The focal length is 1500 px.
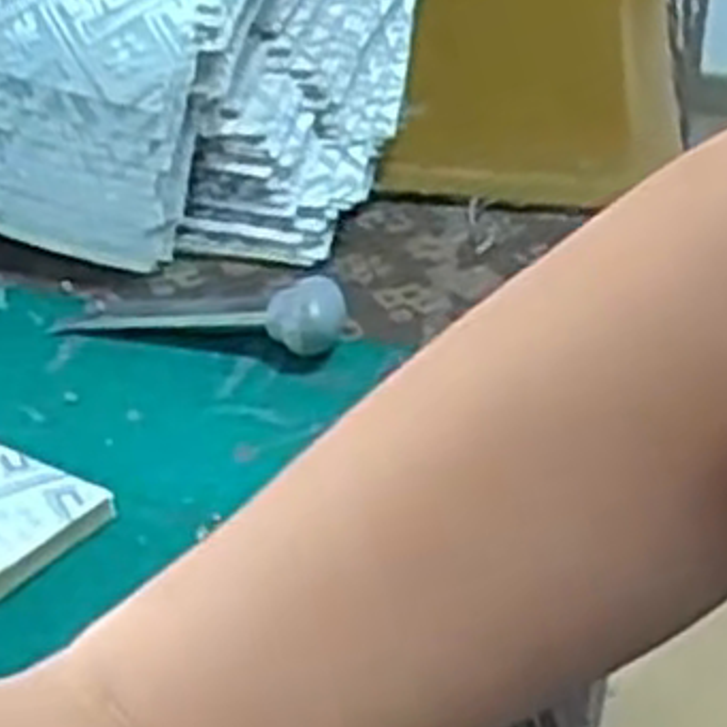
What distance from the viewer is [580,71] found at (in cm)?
109.5

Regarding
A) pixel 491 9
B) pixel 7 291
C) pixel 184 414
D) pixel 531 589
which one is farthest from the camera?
pixel 491 9

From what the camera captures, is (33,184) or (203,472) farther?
(33,184)

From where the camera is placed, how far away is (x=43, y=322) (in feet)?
1.76

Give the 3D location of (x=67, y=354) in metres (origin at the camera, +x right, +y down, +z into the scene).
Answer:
(-0.103, -0.003, 0.518)

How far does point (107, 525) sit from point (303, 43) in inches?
11.00

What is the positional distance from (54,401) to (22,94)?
0.437 feet

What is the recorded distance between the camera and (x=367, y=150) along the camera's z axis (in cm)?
63.2

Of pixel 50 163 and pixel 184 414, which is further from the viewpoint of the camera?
pixel 50 163

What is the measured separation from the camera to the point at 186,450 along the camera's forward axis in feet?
1.55

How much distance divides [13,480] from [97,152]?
0.17 meters

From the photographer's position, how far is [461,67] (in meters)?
1.02

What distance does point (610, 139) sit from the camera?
3.798 ft

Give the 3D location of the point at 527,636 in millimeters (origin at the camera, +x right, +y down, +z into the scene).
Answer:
(36, 59, 325)

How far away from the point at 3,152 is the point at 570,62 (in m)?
0.59

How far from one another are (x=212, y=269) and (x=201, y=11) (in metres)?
0.10

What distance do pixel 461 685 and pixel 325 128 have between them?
34.6 cm

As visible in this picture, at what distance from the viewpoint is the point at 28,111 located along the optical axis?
0.56 m

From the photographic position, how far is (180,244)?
588 mm

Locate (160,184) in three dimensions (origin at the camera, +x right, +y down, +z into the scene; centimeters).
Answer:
(-7.6, -6.6, 56.5)

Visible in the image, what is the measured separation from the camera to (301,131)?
614 mm

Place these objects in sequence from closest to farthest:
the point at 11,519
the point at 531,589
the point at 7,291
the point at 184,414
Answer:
the point at 531,589 < the point at 11,519 < the point at 184,414 < the point at 7,291

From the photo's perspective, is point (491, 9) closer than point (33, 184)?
No
